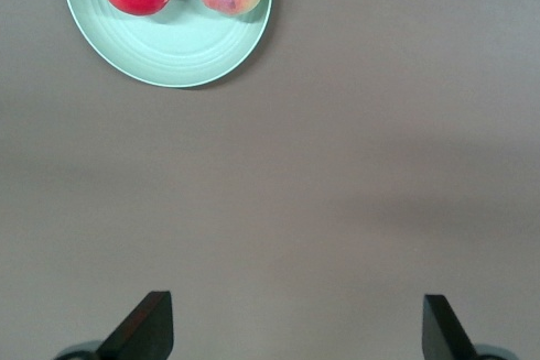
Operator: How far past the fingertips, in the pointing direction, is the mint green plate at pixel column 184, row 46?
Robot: 354 mm.
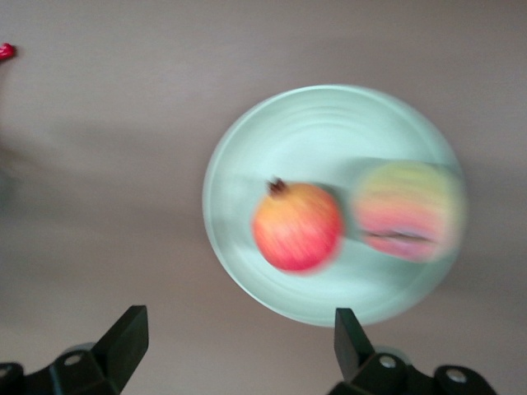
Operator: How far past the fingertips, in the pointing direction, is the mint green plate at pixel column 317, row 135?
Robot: 134 mm.
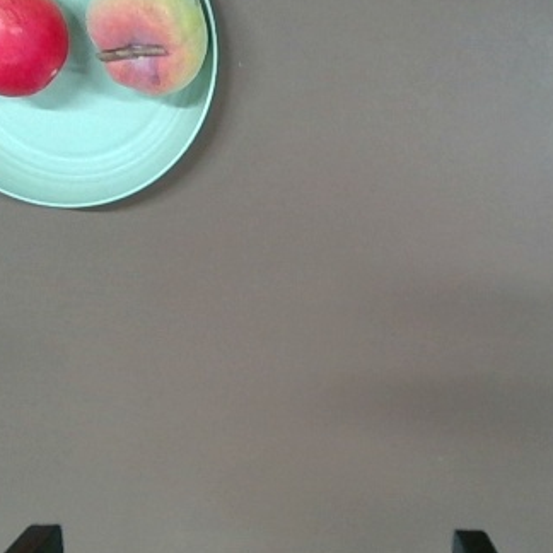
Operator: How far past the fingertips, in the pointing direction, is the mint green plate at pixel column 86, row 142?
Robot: 353 mm.
